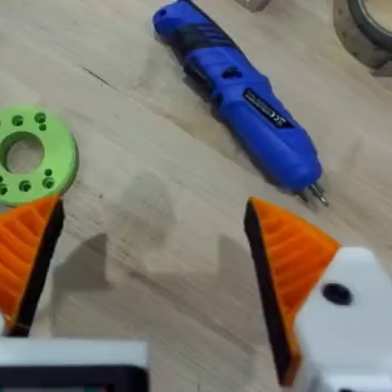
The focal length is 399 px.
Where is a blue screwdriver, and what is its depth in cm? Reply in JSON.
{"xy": [240, 93], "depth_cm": 33.7}
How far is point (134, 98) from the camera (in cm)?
37.2
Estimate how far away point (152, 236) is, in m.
0.347
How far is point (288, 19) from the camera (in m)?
0.401
